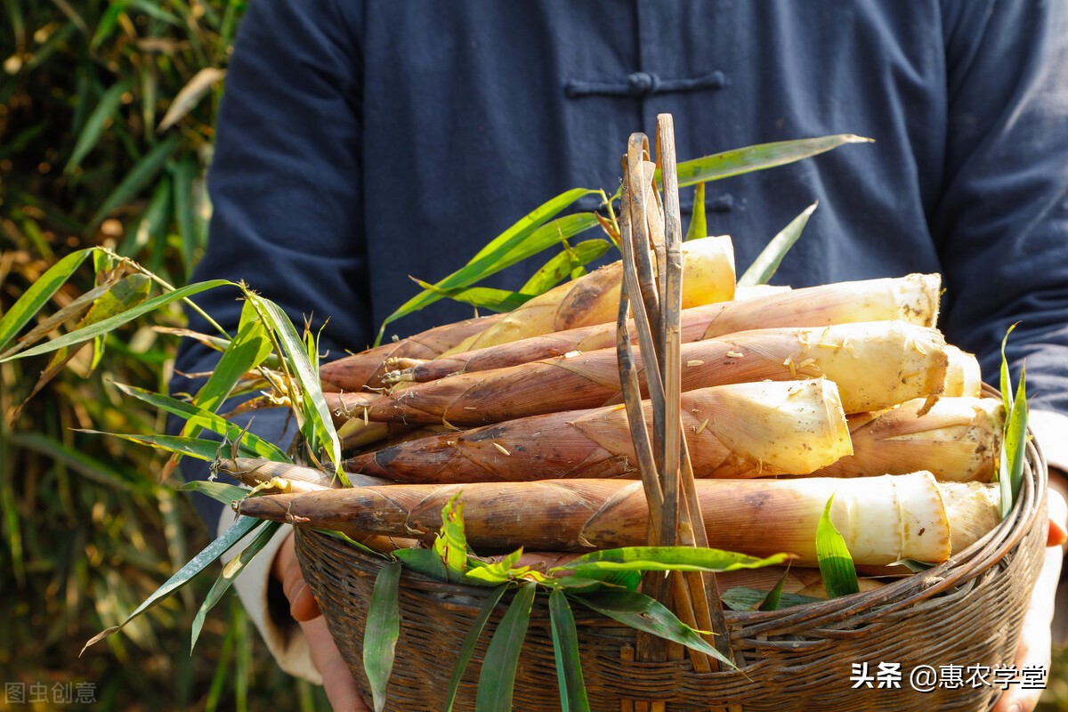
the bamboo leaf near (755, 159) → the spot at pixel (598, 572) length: 29.6 centimeters
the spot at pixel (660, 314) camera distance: 62.5 centimeters
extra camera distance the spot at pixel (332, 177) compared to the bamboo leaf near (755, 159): 21.4 centimeters
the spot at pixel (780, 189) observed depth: 98.5 centimeters
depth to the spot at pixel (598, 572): 62.6 centimeters
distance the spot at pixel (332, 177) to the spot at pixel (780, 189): 32.6 centimeters
